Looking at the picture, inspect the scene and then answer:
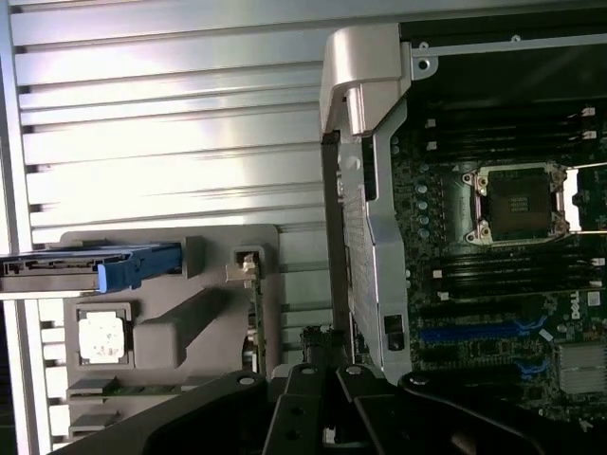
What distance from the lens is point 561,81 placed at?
29.1cm

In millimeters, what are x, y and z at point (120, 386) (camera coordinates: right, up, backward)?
(-182, -154, -370)

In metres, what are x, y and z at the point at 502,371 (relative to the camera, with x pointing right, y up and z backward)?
(0.190, -0.133, -0.353)

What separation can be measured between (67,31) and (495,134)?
0.432 meters

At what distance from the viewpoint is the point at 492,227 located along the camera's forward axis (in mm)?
347

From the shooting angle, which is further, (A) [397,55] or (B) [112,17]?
(B) [112,17]

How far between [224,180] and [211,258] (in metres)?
0.078

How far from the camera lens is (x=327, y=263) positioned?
1.219 feet

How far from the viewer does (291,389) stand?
0.317 feet

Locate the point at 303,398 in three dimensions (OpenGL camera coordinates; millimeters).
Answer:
(0, -41, -91)

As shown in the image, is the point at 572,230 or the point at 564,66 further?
the point at 572,230

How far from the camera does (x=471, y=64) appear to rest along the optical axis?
0.225m

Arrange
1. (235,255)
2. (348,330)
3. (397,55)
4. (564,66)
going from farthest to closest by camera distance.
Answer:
1. (348,330)
2. (235,255)
3. (564,66)
4. (397,55)

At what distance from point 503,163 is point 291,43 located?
23.3 centimetres

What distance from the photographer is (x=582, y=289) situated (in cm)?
34.2

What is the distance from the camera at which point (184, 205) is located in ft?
1.229

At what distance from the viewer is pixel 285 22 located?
363mm

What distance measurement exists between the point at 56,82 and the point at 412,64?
35.9 cm

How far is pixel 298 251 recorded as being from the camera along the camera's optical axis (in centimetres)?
37.3

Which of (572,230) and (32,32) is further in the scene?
(32,32)

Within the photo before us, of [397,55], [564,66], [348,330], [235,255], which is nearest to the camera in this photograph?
[397,55]

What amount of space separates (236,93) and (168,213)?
138 mm

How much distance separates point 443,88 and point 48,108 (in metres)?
0.379
